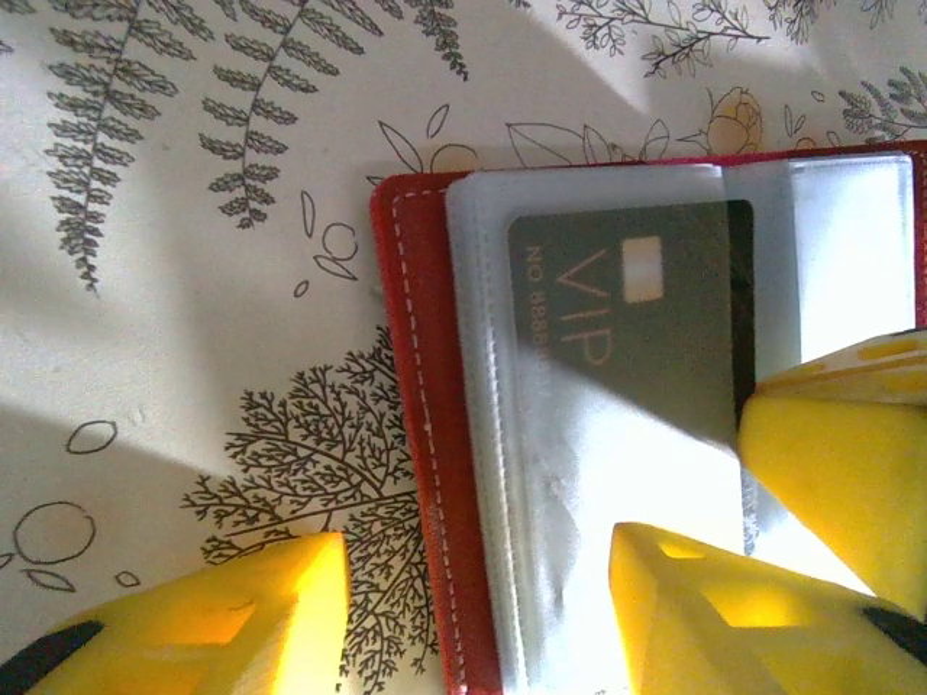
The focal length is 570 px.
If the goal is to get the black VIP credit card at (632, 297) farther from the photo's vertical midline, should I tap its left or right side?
left
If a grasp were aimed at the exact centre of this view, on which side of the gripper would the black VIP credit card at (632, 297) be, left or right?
right
